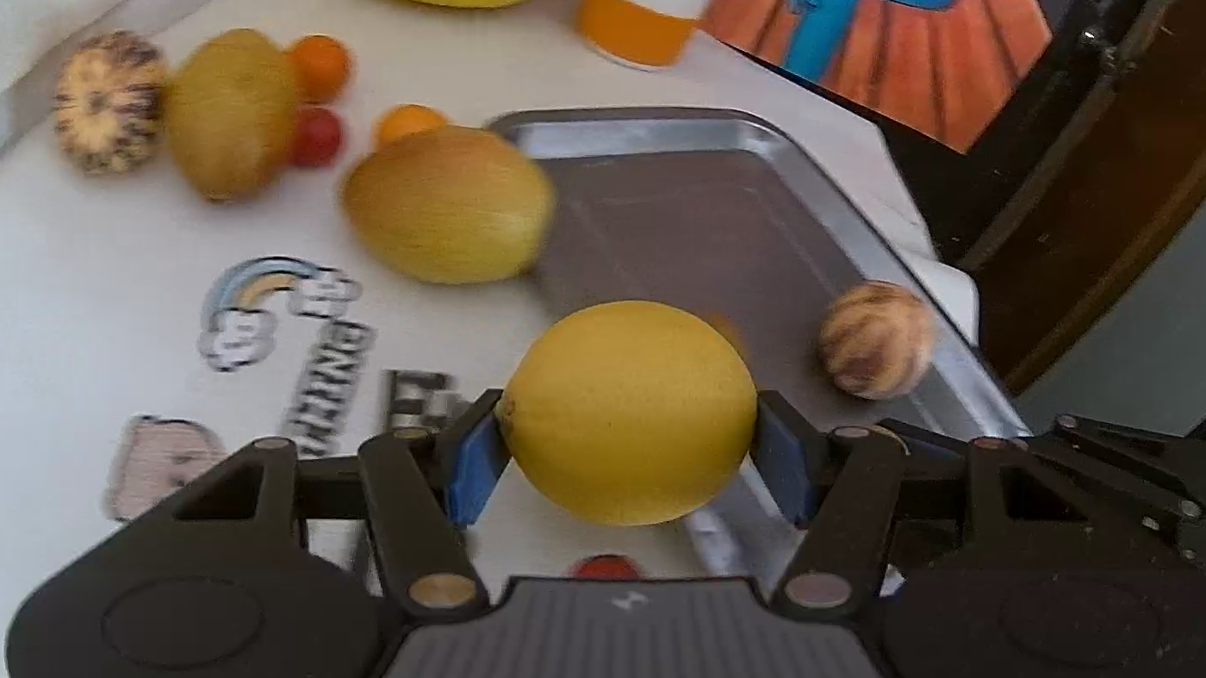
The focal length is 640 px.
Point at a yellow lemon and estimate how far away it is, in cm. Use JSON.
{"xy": [630, 412], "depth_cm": 12.7}
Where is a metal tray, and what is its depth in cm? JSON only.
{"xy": [711, 204], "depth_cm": 32.3}
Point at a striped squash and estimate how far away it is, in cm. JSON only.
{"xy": [103, 102], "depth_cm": 16.2}
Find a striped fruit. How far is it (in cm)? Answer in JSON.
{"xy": [875, 350], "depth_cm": 24.2}
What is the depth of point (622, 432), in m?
0.126
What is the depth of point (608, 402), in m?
0.129
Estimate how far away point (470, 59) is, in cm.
34.0
